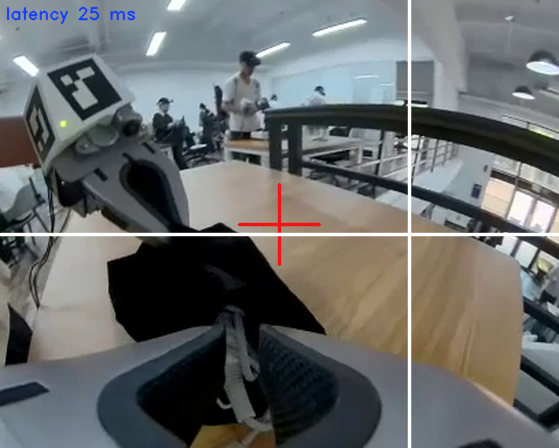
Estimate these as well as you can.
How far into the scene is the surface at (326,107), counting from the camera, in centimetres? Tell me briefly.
That's 70.4 centimeters.
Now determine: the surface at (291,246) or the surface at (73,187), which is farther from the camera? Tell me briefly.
The farther one is the surface at (291,246).
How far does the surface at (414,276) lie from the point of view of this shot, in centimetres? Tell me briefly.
About 30.9 centimeters from the camera.
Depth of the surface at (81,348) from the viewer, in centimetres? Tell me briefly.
The camera is 16.1 centimeters from the surface at (81,348).
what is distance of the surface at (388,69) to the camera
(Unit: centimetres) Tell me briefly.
The camera is 369.8 centimeters from the surface at (388,69).
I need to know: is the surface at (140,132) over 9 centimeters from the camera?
Yes.
